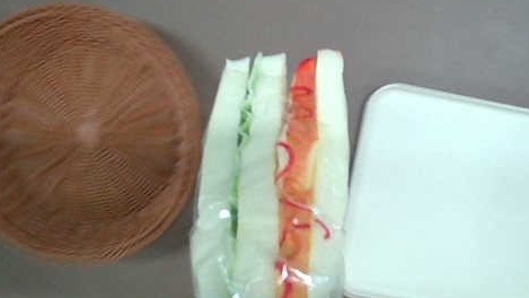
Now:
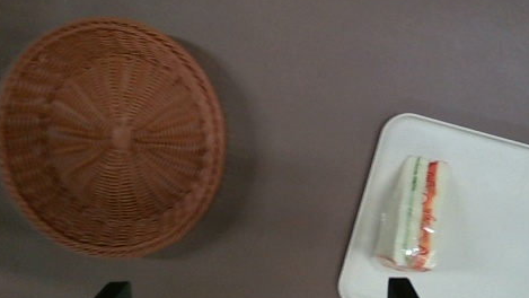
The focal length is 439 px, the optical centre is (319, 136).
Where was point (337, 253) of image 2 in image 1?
hidden
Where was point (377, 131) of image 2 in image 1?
[361, 105]
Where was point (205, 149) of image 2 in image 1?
[179, 139]
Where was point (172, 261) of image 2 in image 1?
[154, 261]
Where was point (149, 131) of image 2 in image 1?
[118, 124]
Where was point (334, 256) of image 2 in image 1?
hidden
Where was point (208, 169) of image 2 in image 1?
[183, 160]
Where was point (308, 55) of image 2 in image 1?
[282, 31]
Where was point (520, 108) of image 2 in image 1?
[509, 70]
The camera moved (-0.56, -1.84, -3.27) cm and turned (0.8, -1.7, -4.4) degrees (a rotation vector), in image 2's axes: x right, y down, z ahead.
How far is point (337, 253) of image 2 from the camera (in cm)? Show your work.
Match in image 1: hidden, so can't triangulate
Depth ≈ 57.2 cm
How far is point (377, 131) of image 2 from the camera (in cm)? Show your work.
Match in image 1: (361, 105)
Lens distortion: small
Without the rotation = (361, 105) rotated by (-0.8, 1.7, 4.4) degrees = (376, 115)
Disparity in y = 115 - 131 = -16 px
Pixels from centre = 115 - 136 = -21 px
Depth = (focal length × move down - pixels from centre × move ahead) / disparity = (439 × (-1.84) - (-21) × (-3.27)) / (-16) = (-807.76 - 68.67) / (-16) = -876.43 / (-16) = 54.8 cm
